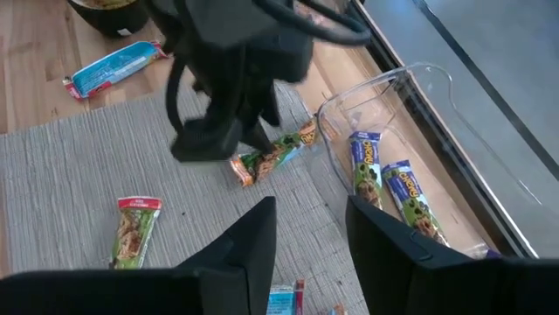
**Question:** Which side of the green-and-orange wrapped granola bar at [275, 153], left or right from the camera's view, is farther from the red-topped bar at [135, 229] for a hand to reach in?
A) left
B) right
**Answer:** B) right

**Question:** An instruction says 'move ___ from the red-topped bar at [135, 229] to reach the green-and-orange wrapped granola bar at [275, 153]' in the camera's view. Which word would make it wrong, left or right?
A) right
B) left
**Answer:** B) left

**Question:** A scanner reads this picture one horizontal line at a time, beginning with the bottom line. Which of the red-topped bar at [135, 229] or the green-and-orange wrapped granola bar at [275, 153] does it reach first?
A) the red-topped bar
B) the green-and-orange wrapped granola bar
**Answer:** A) the red-topped bar

